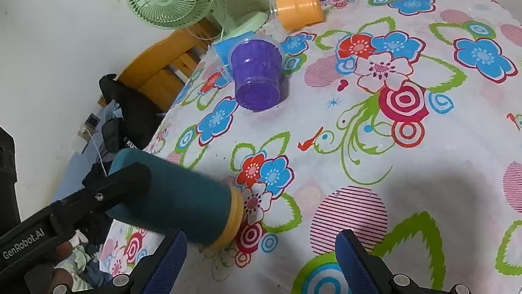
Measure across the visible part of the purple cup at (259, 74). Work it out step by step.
Real span ≈ 5.9 cm
Endpoints: (232, 74), (281, 74)
Span in pixels = 281 − 232 = 49 px
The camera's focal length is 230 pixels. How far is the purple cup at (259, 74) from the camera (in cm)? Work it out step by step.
Distance from the camera = focal length × real span ÷ span in pixels = 230 × 5.9 ÷ 49 = 27.7 cm
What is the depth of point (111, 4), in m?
0.563
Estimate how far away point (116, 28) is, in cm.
67.5
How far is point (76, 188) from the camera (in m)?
1.025
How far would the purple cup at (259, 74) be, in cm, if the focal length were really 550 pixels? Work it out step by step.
Distance from the camera = focal length × real span ÷ span in pixels = 550 × 5.9 ÷ 49 = 66.2 cm
